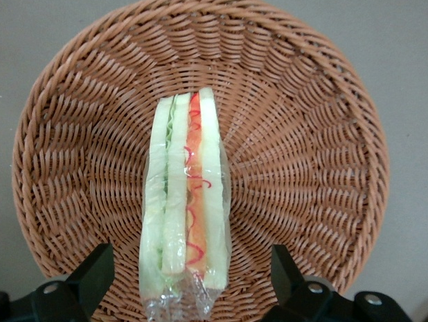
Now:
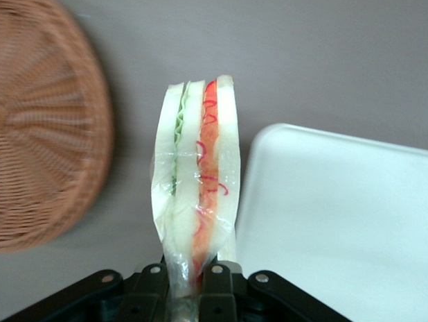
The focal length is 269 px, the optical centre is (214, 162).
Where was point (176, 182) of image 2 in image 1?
moved
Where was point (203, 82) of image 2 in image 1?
moved
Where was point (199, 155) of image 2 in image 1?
moved
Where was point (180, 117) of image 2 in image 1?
moved
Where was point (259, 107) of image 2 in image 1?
out of view
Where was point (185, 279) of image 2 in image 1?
moved
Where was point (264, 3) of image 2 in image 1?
out of view
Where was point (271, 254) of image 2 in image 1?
out of view
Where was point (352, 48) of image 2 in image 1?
out of view
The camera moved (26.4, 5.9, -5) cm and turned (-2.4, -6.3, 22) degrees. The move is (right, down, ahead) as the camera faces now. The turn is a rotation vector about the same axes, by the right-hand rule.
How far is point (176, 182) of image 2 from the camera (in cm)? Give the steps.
Same point in image 1: it moved, so can't triangulate
Depth by eye ≈ 14.4 cm
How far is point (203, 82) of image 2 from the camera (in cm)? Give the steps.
Same point in image 1: it moved, so can't triangulate
Depth by eye ≈ 18.7 cm
